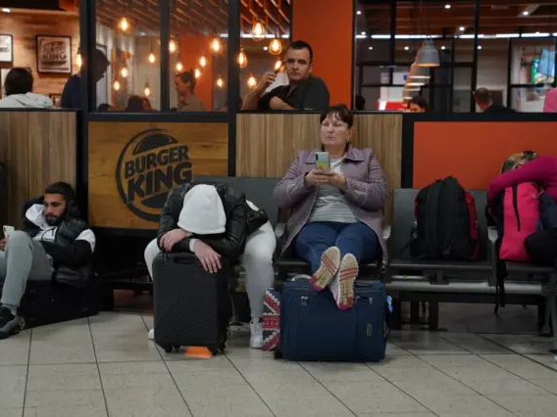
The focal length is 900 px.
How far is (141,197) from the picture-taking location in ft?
19.4

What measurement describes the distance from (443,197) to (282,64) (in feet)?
18.4

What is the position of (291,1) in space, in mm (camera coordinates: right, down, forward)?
(160, -2514, 10899)

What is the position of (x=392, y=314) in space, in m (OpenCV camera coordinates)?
(0.68, 0.63, 5.35)

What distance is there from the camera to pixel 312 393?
12.5 feet

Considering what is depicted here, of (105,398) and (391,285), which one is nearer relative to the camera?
(105,398)

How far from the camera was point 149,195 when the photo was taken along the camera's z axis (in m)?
5.90

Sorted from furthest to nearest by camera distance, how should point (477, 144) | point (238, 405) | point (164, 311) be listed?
point (477, 144) → point (164, 311) → point (238, 405)

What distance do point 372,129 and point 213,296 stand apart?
1.65 metres

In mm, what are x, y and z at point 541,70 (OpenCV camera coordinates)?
(5060, -2648, 17309)

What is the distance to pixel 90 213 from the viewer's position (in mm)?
6087

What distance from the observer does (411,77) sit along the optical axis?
1335 centimetres

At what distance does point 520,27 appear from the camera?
718 inches

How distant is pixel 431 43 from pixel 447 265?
28.9 feet

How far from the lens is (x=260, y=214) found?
498 centimetres

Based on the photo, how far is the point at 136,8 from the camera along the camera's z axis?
20.9 feet

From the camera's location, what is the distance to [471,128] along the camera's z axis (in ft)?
18.1

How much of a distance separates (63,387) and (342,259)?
143cm

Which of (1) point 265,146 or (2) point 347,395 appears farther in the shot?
(1) point 265,146

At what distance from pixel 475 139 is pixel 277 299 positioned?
175 cm

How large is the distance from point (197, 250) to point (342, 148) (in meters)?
1.15

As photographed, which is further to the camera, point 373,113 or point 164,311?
point 373,113

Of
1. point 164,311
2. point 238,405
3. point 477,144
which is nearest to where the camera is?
point 238,405
